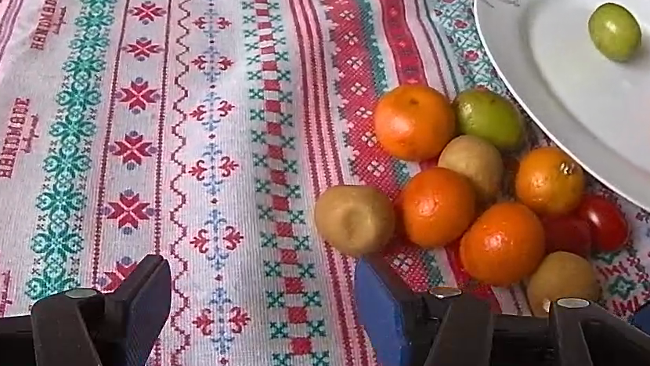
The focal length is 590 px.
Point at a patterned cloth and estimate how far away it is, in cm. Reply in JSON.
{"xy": [183, 40], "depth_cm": 27.2}
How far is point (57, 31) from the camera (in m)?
0.265
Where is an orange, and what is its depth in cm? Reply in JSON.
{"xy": [413, 117], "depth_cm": 22.6}
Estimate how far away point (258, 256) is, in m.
0.200
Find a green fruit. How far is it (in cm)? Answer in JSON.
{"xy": [614, 29], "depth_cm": 28.6}
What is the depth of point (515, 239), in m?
0.186
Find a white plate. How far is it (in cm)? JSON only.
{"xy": [622, 117], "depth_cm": 26.2}
